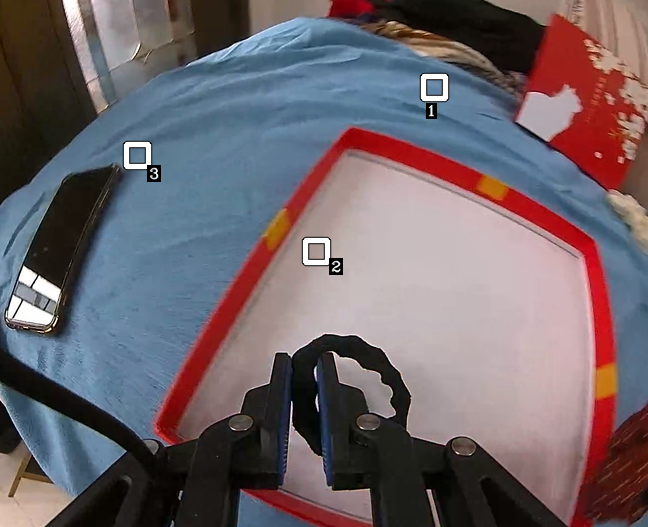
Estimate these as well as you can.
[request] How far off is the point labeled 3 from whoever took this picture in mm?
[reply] 247 mm
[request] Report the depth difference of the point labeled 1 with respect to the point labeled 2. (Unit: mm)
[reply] 207 mm
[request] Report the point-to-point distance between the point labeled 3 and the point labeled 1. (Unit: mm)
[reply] 426 mm
